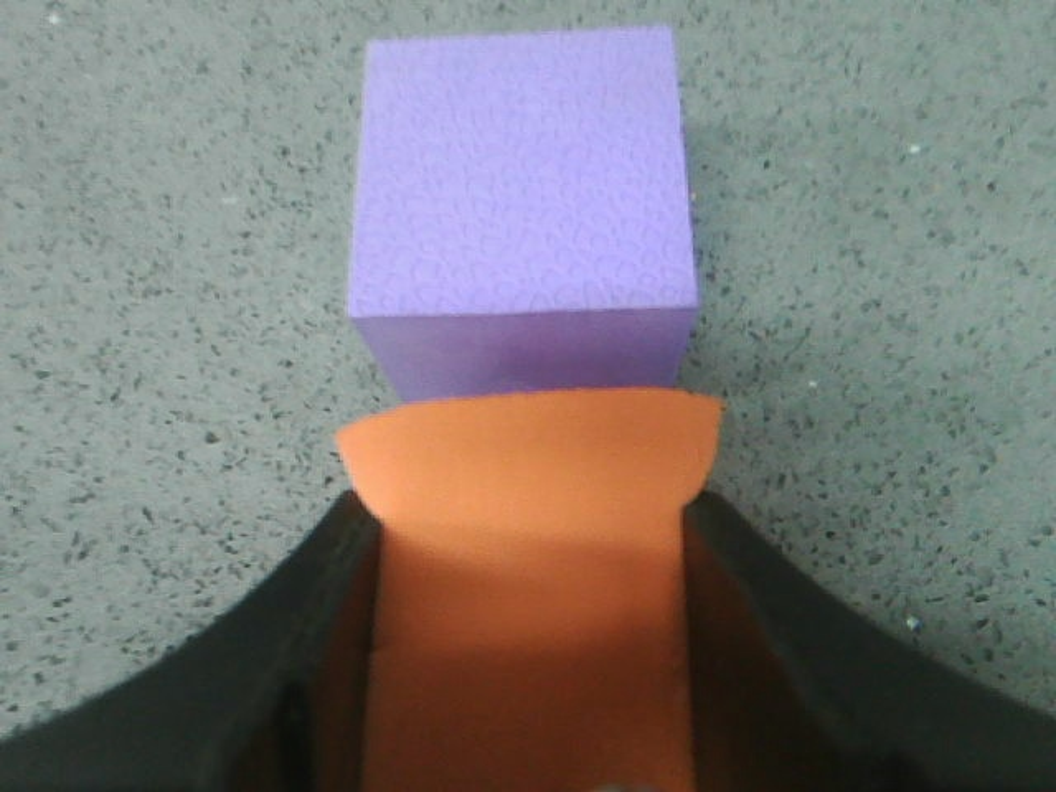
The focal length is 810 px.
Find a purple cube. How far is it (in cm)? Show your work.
Pixel: (522, 235)
Edge pixels: (354, 223), (686, 205)
Size in the image = √((686 − 354)² + (223 − 205)²) = 332 px
Actual size ≈ 5.9 cm
Depth = focal length × actual size / size in the image = 810 × 5.9 / 332 = 14.4 cm
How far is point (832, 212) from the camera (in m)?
0.208
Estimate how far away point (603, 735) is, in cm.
10.3
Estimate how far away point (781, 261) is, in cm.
20.3
